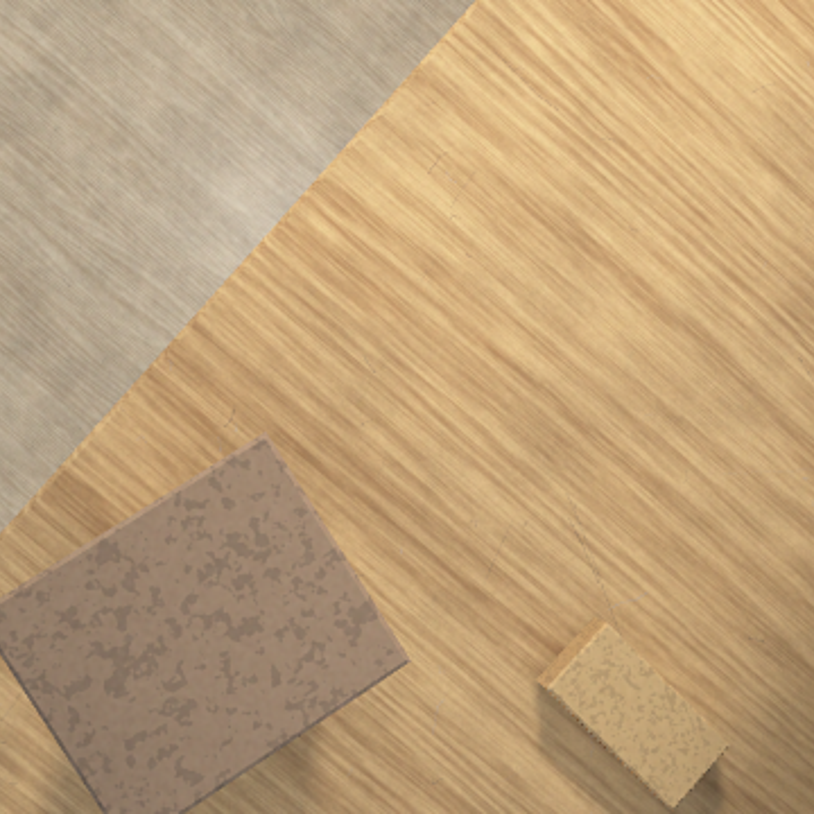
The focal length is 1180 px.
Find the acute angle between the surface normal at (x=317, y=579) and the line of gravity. Around 0°.
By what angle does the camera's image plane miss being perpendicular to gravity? Around 8°.
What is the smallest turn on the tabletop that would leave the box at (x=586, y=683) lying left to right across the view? Around 44°.
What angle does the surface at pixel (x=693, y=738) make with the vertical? Around 90°.
